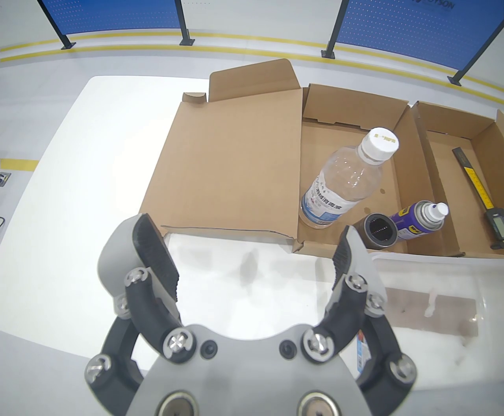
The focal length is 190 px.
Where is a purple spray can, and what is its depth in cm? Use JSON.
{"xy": [417, 220], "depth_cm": 23.9}
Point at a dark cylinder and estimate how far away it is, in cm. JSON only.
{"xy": [378, 232], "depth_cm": 27.2}
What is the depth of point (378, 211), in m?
0.34
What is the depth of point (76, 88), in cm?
159.8
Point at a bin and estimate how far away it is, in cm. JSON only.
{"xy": [432, 275], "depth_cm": 30.1}
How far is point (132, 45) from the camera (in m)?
1.82
